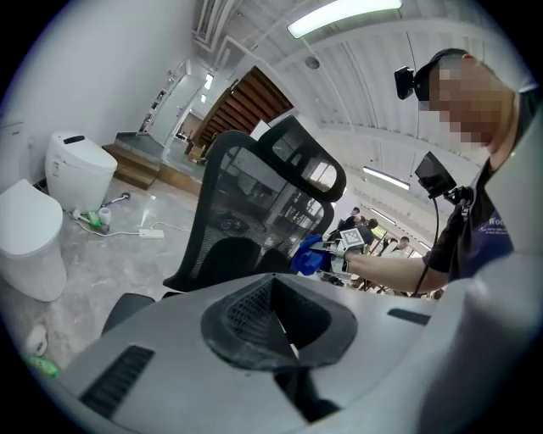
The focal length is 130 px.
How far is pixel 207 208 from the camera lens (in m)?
0.316

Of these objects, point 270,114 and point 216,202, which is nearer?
point 216,202

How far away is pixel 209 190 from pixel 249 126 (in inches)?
152.67

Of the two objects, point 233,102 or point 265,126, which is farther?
point 233,102

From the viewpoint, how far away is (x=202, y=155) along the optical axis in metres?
3.524

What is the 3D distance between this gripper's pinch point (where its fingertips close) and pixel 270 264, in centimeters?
39.3

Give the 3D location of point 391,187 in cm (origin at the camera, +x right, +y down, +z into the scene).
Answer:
(326.4, -70.9, 281.6)

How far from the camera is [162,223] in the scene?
107.4cm

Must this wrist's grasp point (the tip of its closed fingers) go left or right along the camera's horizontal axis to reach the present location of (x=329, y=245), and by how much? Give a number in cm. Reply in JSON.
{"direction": "right", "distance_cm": 17.6}

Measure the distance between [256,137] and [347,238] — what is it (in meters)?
2.100

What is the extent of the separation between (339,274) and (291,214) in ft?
0.848

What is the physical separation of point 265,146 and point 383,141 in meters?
2.647

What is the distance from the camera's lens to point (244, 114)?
289.1 cm

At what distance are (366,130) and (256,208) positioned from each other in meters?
2.811

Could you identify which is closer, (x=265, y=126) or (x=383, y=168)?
(x=265, y=126)

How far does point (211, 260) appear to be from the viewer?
1.163 ft

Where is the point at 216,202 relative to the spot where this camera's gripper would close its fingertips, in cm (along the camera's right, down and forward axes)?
(-16.1, -8.3, 21.7)

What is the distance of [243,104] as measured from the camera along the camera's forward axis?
2608 mm

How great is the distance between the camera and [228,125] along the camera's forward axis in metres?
3.243

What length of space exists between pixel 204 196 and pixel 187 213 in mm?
1568

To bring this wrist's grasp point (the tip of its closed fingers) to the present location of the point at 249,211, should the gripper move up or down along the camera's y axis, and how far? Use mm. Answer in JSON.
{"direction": "up", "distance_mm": 59}

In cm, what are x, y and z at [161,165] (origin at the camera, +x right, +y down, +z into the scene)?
(-176.3, -74.8, 158.1)

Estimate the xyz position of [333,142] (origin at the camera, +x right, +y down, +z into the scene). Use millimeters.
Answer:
(1666, -1993, 3195)

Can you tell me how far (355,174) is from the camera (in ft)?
11.946

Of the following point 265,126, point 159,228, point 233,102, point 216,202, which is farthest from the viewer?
point 233,102

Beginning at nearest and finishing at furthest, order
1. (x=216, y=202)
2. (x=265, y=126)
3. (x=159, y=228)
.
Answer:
(x=216, y=202) → (x=159, y=228) → (x=265, y=126)

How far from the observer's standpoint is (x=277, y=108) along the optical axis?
268.2 cm
